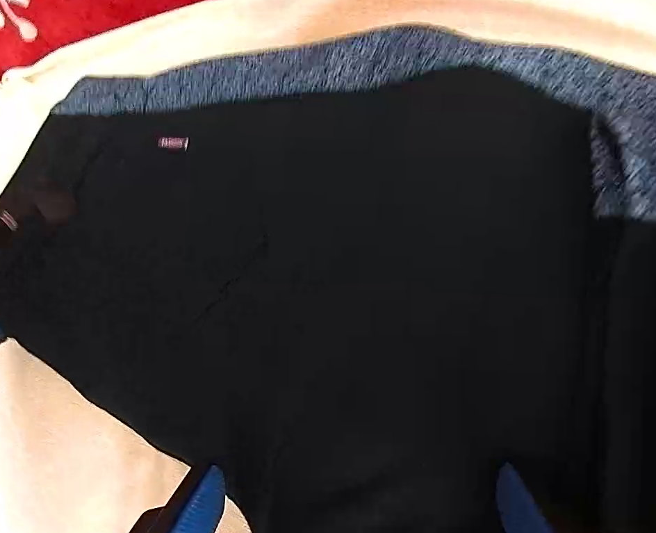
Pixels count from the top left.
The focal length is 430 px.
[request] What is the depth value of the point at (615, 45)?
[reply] About 15.0 cm.
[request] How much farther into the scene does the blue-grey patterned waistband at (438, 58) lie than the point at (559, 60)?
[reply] About 2.2 cm.
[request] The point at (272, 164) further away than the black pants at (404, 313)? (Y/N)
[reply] Y.
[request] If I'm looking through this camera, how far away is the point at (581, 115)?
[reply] About 12.7 cm.
